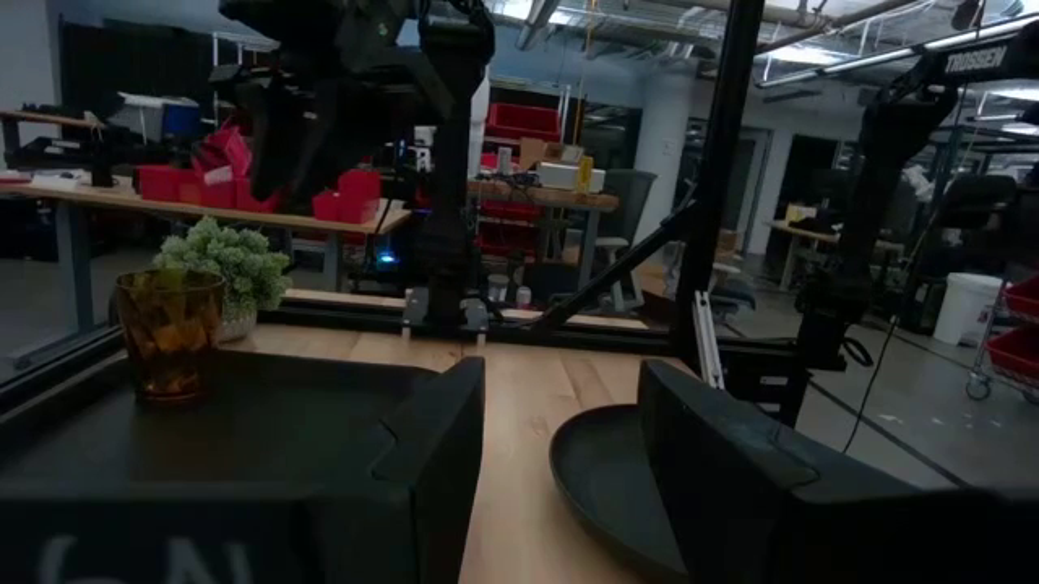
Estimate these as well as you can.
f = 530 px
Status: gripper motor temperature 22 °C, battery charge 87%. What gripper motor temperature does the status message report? 22 °C
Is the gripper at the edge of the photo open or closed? The gripper is open.
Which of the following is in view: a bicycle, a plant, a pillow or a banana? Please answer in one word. Plant
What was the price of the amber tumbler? The photo cannot show that.
